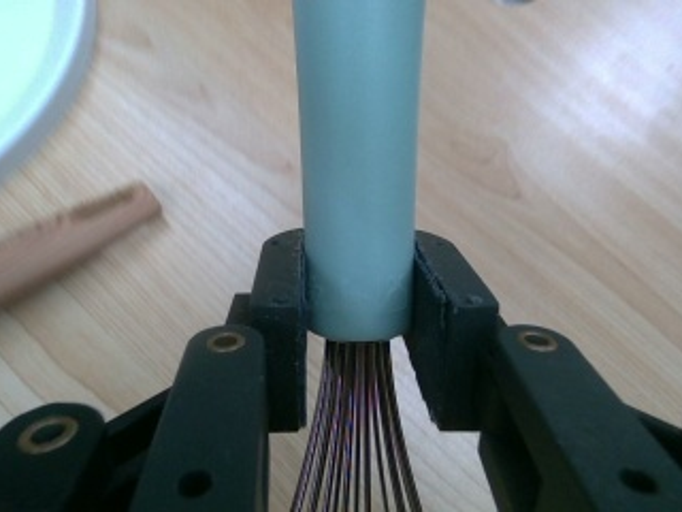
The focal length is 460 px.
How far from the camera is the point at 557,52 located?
0.230 meters

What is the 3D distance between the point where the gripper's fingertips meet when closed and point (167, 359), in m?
0.091

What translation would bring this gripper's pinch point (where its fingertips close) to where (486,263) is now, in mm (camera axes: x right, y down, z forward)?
(55, -5, 81)

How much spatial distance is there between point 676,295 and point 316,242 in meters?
0.188

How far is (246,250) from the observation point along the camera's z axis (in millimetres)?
180

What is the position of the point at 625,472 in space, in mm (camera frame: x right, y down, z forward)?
(31, 24, 52)

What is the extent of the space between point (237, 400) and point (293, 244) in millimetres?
45

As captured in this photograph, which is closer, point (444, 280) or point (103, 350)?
point (444, 280)

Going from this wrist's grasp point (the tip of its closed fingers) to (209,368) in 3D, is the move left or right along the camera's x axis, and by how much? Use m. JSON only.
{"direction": "left", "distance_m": 0.024}

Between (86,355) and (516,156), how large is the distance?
7.63 inches

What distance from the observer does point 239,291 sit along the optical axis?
175mm

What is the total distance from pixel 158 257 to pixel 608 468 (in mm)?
160

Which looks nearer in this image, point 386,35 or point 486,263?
point 386,35

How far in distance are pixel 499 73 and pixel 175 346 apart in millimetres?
189

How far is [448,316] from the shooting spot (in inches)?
3.14

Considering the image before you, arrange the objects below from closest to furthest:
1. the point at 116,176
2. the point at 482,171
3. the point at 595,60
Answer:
the point at 116,176 → the point at 482,171 → the point at 595,60

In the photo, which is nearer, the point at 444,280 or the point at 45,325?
the point at 444,280

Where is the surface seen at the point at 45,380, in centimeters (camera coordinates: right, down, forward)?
(-10.3, 4.4, 15.7)

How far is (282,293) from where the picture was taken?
0.080 meters

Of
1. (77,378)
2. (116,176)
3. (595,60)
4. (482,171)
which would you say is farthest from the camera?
(595,60)

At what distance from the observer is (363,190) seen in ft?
0.283

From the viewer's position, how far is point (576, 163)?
8.42 inches

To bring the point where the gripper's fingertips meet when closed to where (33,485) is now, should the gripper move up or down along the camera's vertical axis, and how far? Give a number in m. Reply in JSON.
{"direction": "down", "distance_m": 0.017}

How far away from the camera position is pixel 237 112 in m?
0.195

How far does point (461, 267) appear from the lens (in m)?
0.091

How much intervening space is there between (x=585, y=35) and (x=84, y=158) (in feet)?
0.797

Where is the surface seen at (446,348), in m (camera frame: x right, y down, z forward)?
(0.018, 0.016, 0.080)
